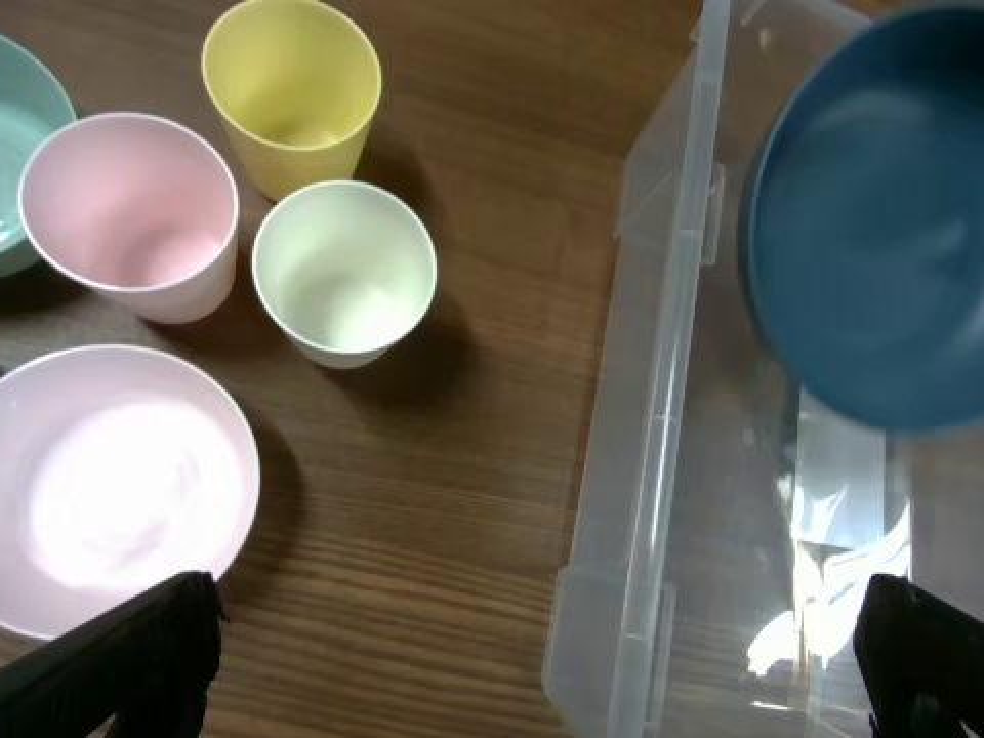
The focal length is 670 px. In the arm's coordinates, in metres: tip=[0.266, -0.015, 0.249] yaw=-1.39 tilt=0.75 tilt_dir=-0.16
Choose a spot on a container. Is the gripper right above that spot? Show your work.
Container: pixel (757, 501)
Spot straight below the gripper: (388, 551)
Gap right in the picture ~ 0.220 m
Gap up in the picture ~ 0.030 m
Picture right, in the arm's axes = (cos(yaw), sin(yaw)) = (cos(-1.39), sin(-1.39)) = (0.180, -0.984)
Picture up, in the arm's axes = (-sin(yaw), cos(yaw)) = (0.984, 0.180)
Move = gap right * picture right + gap up * picture up = 0.220 * (0.180, -0.984) + 0.030 * (0.984, 0.180) = (0.069, -0.211) m
Goal = tip + move = (0.266, -0.015) + (0.069, -0.211) = (0.335, -0.226) m
Length of the move = sqrt(0.069**2 + (-0.211)**2) = 0.222 m
Lined up (within 0.02 m)? 0.222 >= 0.02, so no
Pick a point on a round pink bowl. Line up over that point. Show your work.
Round pink bowl: pixel (93, 499)
Spot straight below the gripper: (388, 551)
Gap right in the picture ~ -0.135 m
Gap up in the picture ~ 0.023 m
Picture right, in the arm's axes = (cos(yaw), sin(yaw)) = (cos(-1.39), sin(-1.39)) = (0.180, -0.984)
Picture up, in the arm's axes = (-sin(yaw), cos(yaw)) = (0.984, 0.180)
Move = gap right * picture right + gap up * picture up = -0.135 * (0.180, -0.984) + 0.023 * (0.984, 0.180) = (-0.002, 0.137) m
Goal = tip + move = (0.266, -0.015) + (-0.002, 0.137) = (0.264, 0.122) m
Length of the move = sqrt((-0.002)**2 + 0.137**2) = 0.137 m
Lined up before moving (within 0.02 m)? 0.137 >= 0.02, so no
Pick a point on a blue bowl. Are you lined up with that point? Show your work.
Blue bowl: pixel (935, 185)
Spot straight below the gripper: (388, 551)
Gap right in the picture ~ 0.247 m
Gap up in the picture ~ 0.180 m
Picture right, in the arm's axes = (cos(yaw), sin(yaw)) = (cos(-1.39), sin(-1.39)) = (0.180, -0.984)
Picture up, in the arm's axes = (-sin(yaw), cos(yaw)) = (0.984, 0.180)
Move = gap right * picture right + gap up * picture up = 0.247 * (0.180, -0.984) + 0.180 * (0.984, 0.180) = (0.222, -0.211) m
Goal = tip + move = (0.266, -0.015) + (0.222, -0.211) = (0.488, -0.226) m
Length of the move = sqrt(0.222**2 + (-0.211)**2) = 0.306 m
Lined up (within 0.02 m)? 0.306 >= 0.02, so no
